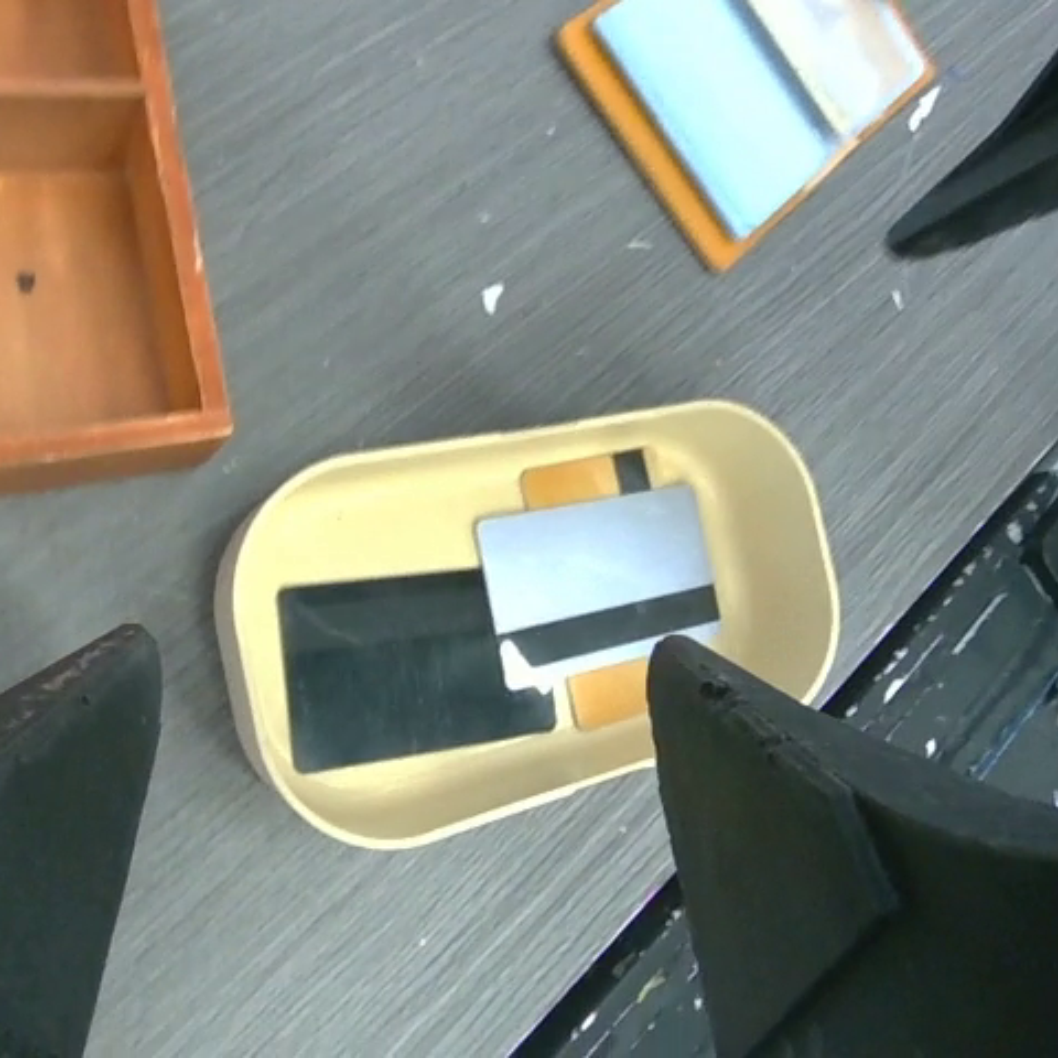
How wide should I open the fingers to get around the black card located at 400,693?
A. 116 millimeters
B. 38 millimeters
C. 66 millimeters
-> C.
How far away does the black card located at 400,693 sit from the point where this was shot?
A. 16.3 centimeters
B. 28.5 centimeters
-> B.
